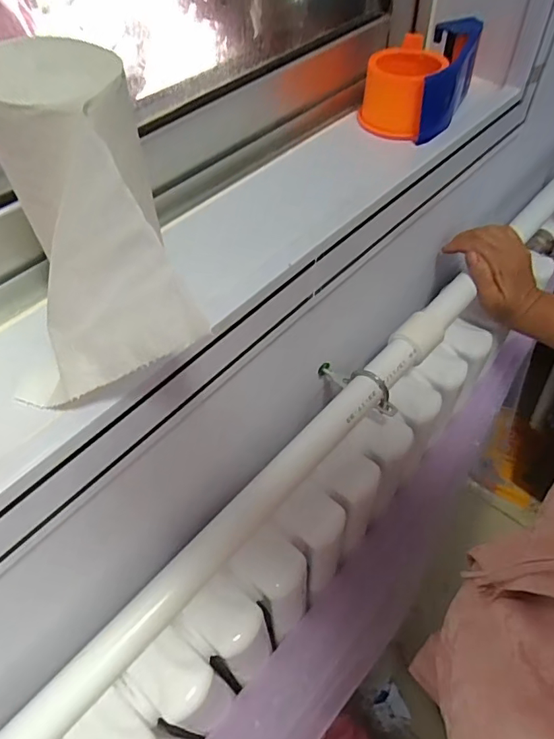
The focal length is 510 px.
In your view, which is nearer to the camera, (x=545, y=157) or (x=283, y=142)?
(x=283, y=142)

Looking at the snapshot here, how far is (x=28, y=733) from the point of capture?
34.1 cm

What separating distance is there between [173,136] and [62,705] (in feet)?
1.381

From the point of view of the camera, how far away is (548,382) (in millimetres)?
1388

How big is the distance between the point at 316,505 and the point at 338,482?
0.037 metres

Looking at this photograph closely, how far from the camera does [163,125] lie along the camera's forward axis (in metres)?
0.383

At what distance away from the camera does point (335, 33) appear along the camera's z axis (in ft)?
1.531

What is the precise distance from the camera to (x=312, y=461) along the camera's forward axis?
0.455 m

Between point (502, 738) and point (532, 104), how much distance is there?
62.4 cm

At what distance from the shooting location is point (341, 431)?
0.469 meters

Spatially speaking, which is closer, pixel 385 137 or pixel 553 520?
pixel 553 520

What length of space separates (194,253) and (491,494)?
129.3 centimetres

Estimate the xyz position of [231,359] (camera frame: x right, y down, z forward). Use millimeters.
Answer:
(-34, -7, 372)

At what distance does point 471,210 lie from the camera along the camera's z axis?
2.085 ft

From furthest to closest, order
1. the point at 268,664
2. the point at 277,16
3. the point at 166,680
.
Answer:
the point at 277,16
the point at 268,664
the point at 166,680

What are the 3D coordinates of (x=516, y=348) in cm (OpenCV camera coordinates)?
(33.4, -3.0, 70.6)

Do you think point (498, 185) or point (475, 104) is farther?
point (498, 185)

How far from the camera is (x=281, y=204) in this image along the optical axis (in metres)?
0.442

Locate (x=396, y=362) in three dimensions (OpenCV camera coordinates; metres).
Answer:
(0.120, -0.007, 0.512)

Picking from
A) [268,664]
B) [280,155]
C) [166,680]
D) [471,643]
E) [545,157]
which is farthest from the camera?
[545,157]

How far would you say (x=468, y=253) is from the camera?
57.1 centimetres

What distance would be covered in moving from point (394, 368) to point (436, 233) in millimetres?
189

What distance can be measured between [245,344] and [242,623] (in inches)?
9.56
